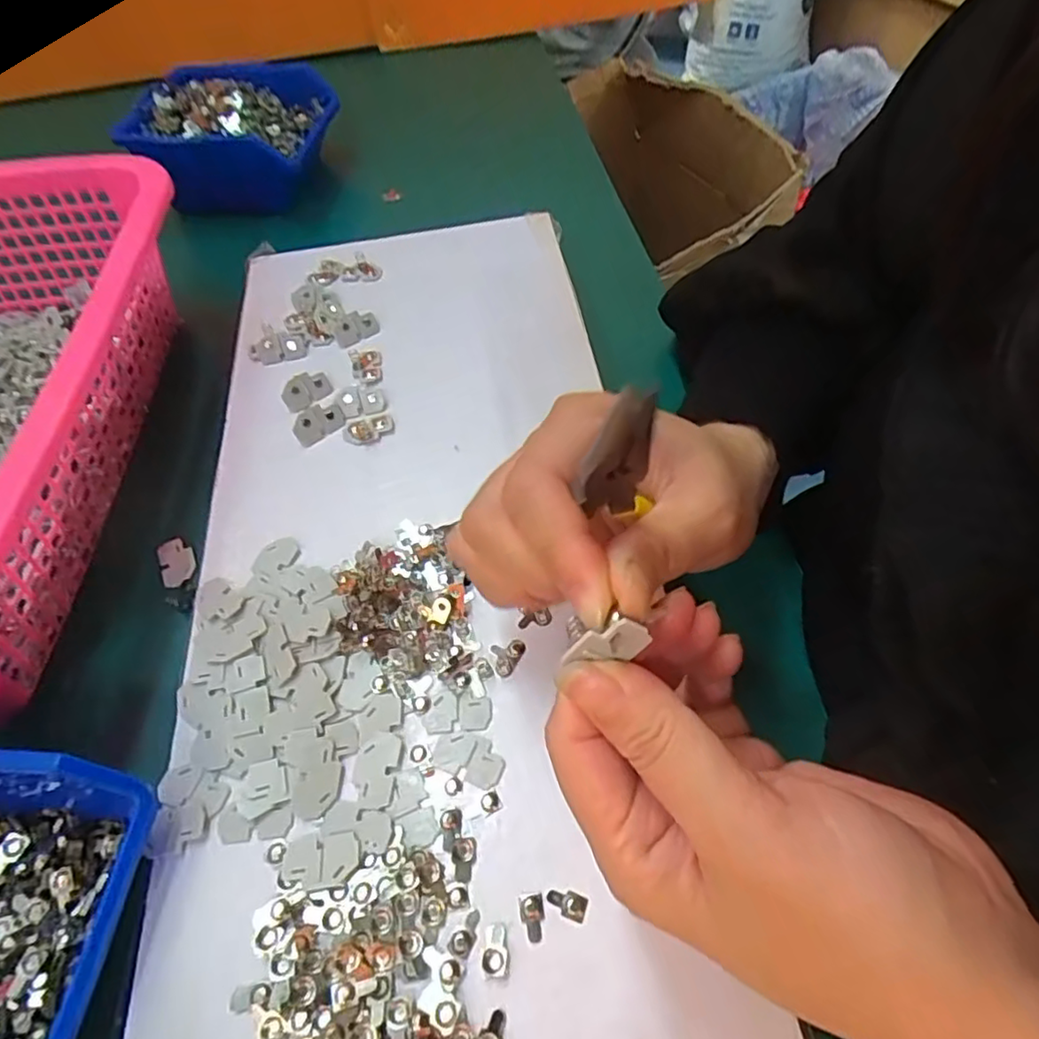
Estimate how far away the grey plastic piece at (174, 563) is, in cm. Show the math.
Edges: (176, 537), (176, 589)
True size ≈ 2.6 cm
Size in pixels = 589 - 537 = 52 px
Focal length ≈ 620 px
Depth = focal length * true size / size in pixels = 620 * 2.6 / 52 = 31.0 cm
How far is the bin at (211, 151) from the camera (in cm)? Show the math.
Edges: (111, 136), (325, 136)
True size ≈ 17.3 cm
Size in pixels = 325 - 111 = 214 px
Depth = focal length * true size / size in pixels = 620 * 17.3 / 214 = 50.1 cm
